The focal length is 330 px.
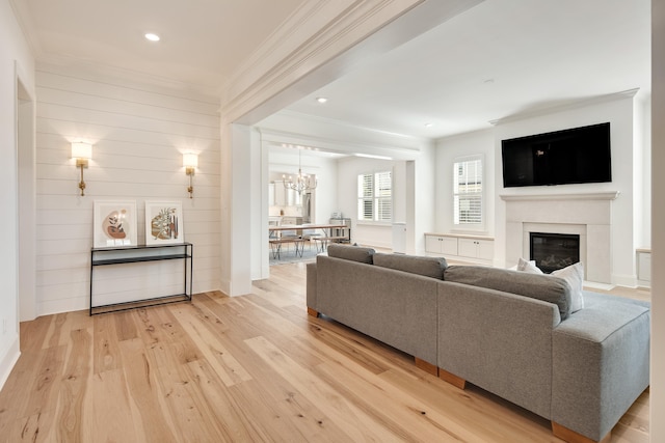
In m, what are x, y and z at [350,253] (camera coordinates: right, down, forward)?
(0.18, 0.32, 3.27)

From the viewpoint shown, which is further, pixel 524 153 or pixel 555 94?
pixel 524 153

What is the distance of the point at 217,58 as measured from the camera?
372cm

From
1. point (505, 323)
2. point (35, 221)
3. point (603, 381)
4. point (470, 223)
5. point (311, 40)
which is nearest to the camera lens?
point (603, 381)

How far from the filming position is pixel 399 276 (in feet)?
8.59

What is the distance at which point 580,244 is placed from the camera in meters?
5.32

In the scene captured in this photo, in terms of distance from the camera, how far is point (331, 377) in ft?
7.77

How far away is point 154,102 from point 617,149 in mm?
6542

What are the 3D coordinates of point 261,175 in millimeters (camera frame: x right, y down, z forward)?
(-1191, -765, 5555)

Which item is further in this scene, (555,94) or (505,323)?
(555,94)

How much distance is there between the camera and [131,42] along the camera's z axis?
11.0ft

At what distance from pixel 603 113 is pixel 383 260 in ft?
15.3

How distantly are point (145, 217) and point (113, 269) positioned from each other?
2.37 feet

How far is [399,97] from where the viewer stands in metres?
4.90

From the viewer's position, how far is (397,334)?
8.66ft

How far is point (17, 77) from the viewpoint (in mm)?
2707

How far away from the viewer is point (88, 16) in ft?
9.57

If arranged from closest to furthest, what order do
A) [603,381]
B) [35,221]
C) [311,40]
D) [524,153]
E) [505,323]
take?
[603,381], [505,323], [311,40], [35,221], [524,153]

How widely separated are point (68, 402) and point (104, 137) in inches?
119

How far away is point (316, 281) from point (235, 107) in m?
2.46

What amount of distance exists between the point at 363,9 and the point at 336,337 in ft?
8.65

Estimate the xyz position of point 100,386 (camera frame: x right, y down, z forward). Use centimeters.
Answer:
(-157, 112, 224)

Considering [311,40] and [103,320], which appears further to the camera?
[103,320]
